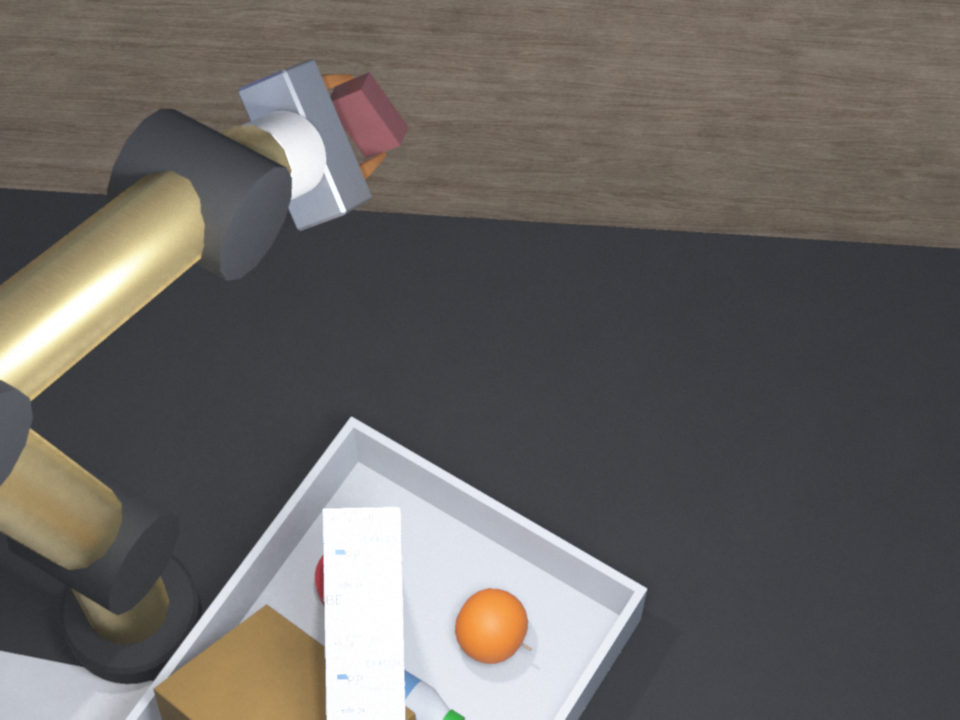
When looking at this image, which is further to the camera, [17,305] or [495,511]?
[495,511]

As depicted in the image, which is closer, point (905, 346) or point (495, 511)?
point (495, 511)

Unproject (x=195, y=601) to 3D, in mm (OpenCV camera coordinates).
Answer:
(-244, 207, 1601)

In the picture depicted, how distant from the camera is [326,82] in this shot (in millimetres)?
1499

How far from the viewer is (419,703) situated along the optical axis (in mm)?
1544

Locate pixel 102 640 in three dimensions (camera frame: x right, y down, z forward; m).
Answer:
(-0.321, 0.238, 1.582)

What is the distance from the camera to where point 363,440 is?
5.396 feet

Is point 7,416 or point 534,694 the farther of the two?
point 534,694

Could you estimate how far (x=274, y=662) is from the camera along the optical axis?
1.490 metres

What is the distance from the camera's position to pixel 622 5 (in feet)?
8.927

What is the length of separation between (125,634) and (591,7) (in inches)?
57.16

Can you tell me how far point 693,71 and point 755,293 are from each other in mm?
949

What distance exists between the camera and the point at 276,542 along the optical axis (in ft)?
5.256

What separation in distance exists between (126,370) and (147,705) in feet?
1.182

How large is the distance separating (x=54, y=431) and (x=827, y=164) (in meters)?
1.282

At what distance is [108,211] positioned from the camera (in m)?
1.256

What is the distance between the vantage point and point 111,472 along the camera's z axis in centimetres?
169.6

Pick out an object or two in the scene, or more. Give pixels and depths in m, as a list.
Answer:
- block (368, 115): 1.532 m
